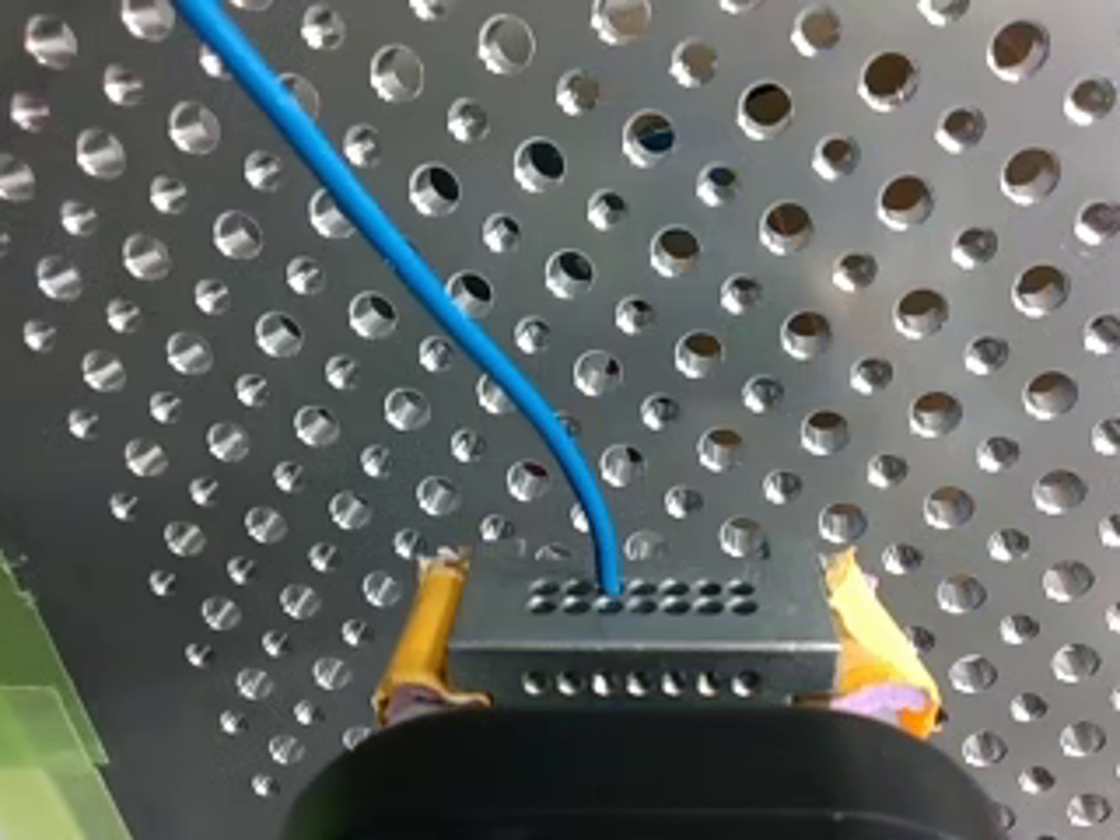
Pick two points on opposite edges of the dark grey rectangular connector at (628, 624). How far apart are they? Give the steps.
True size ≈ 4.0 cm
Edge pixels: (456, 624), (831, 624)
Size in pixels = 831 - 456 = 375 px
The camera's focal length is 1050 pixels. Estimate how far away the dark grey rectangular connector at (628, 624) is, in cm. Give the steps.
Distance = focal length · true size / size in pixels = 1050 · 4.0 / 375 = 11.2 cm
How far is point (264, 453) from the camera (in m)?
0.220
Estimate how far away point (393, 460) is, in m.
0.217
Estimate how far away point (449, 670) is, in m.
0.112
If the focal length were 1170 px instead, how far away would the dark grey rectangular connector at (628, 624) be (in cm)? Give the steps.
Distance = focal length · true size / size in pixels = 1170 · 4.0 / 375 = 12.5 cm
